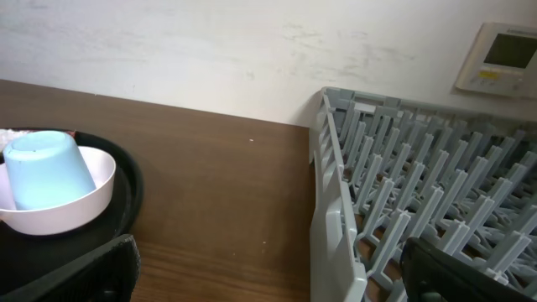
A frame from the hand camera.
> Which half of the photo could be discarded by mistake without losing the part of the white bowl at (51, 221), right or left?
Right.
> When the gripper slides sideways to push the blue cup, which side of the gripper leads, left or right, from the camera's view?
Left.
